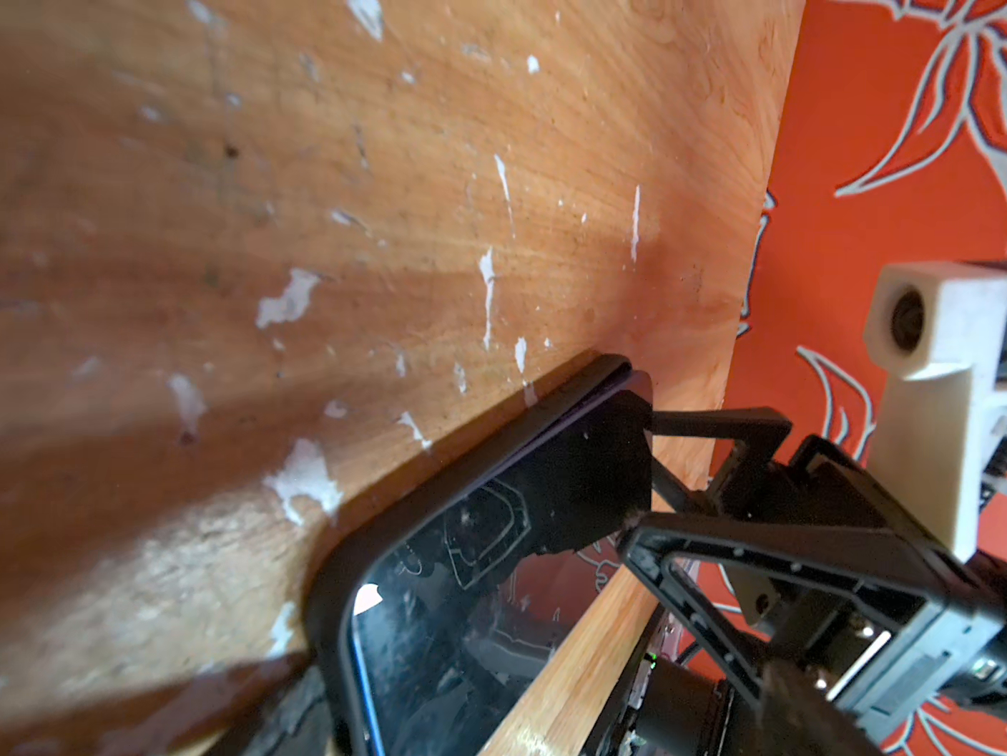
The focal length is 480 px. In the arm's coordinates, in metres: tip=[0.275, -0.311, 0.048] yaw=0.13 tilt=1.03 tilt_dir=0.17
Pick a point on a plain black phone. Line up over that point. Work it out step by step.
Plain black phone: at (448, 598)
Where the gripper would land: (422, 631)
Offset right in the picture ≈ 0.009 m
Offset up in the picture ≈ 0.002 m
Picture right, in the arm's axes = (cos(yaw), sin(yaw)) = (cos(0.13), sin(0.13)) = (0.992, 0.130)
Picture up, in the arm's axes = (-sin(yaw), cos(yaw)) = (-0.130, 0.992)
Move = offset right × picture right + offset up × picture up = 0.009 × (0.992, 0.130) + 0.002 × (-0.130, 0.992) = (0.009, 0.003) m
New position = tip + move = (0.275, -0.311) + (0.009, 0.003) = (0.284, -0.308) m
Length of the move = √(0.009² + 0.003²) = 0.009 m
Lined up before moving (within 0.02 m)? 0.009 < 0.02, so yes
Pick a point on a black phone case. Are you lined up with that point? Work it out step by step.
Black phone case: at (358, 553)
Where the gripper would land: (422, 631)
Offset right in the picture ≈ -0.008 m
Offset up in the picture ≈ 0.023 m
Picture right, in the arm's axes = (cos(yaw), sin(yaw)) = (cos(0.13), sin(0.13)) = (0.992, 0.130)
Picture up, in the arm's axes = (-sin(yaw), cos(yaw)) = (-0.130, 0.992)
Move = offset right × picture right + offset up × picture up = -0.008 × (0.992, 0.130) + 0.023 × (-0.130, 0.992) = (-0.011, 0.022) m
New position = tip + move = (0.275, -0.311) + (-0.011, 0.022) = (0.264, -0.289) m
Length of the move = √((-0.011)² + 0.022²) = 0.025 m
Lined up (within 0.02 m)? 0.025 ≥ 0.02, so no
